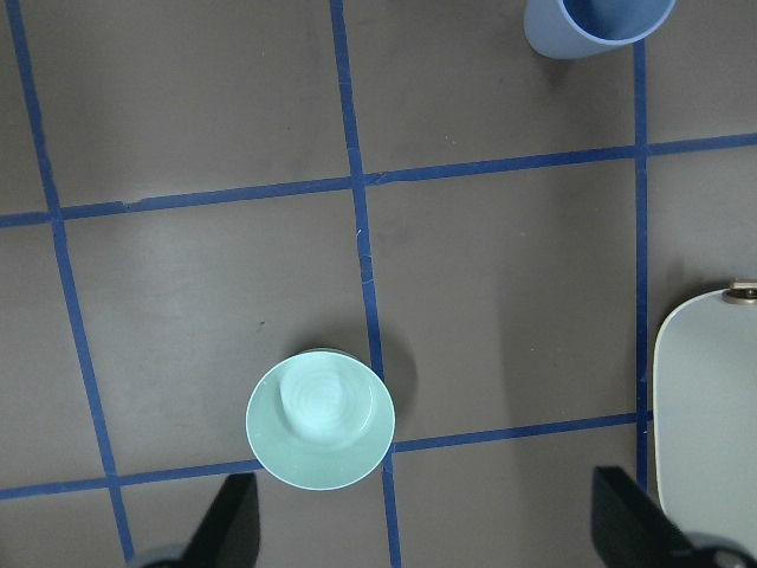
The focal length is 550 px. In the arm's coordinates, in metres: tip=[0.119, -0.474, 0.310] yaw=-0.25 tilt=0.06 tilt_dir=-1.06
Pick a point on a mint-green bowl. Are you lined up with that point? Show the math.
Mint-green bowl: pixel (321, 417)
Going straight down, the gripper lands at: (381, 303)
Error right in the image ≈ -0.054 m
Error up in the image ≈ -0.100 m
Image right, in the arm's axes = (cos(yaw), sin(yaw)) = (cos(-0.25), sin(-0.25)) = (0.969, -0.247)
Image up, in the arm's axes = (-sin(yaw), cos(yaw)) = (0.247, 0.969)
Move = error right × image right + error up × image up = -0.054 × (0.969, -0.247) + (-0.100) × (0.247, 0.969) = (-0.077, -0.084) m
New position = tip + move = (0.119, -0.474) + (-0.077, -0.084) = (0.042, -0.558) m
Length of the move = √((-0.077)² + (-0.084)²) = 0.114 m
Lined up (within 0.02 m)? 0.114 ≥ 0.02, so no
